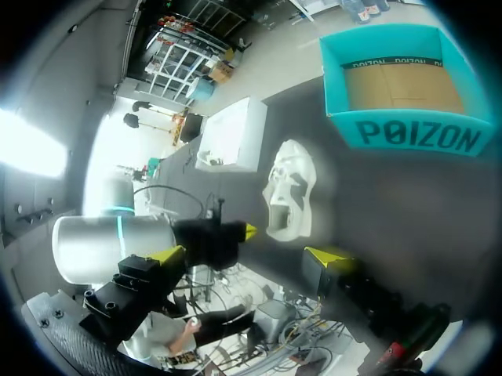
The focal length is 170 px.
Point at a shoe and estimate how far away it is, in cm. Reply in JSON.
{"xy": [289, 189], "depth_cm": 40.4}
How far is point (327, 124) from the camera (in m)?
0.416
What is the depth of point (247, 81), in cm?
225.9
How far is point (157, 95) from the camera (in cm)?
381.0
